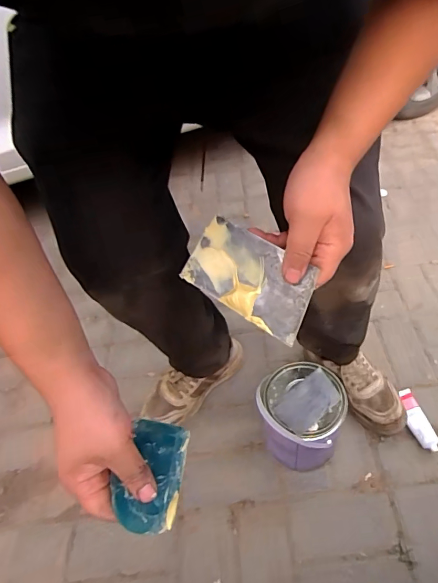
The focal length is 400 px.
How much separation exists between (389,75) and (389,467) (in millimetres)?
736

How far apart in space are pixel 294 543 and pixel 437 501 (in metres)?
0.284

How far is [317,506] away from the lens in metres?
0.770

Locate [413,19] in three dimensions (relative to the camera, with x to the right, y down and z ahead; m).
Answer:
(0.162, -0.228, 0.319)

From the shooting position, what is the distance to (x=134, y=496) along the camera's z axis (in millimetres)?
371

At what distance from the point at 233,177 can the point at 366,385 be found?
3.171 feet

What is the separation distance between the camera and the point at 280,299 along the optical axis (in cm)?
37.5

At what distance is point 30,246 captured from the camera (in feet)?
1.258

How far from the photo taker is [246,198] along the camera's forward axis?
145.3 cm

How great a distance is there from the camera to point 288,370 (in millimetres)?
798

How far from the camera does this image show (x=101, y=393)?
362 mm

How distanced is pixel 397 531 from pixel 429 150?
1.411 metres

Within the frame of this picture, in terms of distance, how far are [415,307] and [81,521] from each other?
3.010 feet

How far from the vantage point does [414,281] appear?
3.667 feet

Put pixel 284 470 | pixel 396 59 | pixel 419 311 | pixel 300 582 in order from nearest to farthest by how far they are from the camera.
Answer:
pixel 396 59 → pixel 300 582 → pixel 284 470 → pixel 419 311

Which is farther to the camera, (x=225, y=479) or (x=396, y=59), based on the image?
(x=225, y=479)

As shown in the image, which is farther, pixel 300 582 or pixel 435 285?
pixel 435 285

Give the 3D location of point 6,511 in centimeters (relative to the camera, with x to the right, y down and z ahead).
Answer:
(-40.8, 42.6, 84.1)

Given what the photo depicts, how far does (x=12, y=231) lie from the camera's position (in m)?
0.373

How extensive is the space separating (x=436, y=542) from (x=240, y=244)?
68.9 cm

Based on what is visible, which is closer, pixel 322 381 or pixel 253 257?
pixel 253 257

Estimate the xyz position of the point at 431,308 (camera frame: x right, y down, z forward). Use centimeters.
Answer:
(57.7, 4.6, 105.1)

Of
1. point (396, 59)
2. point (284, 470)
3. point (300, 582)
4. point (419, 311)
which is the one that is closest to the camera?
point (396, 59)
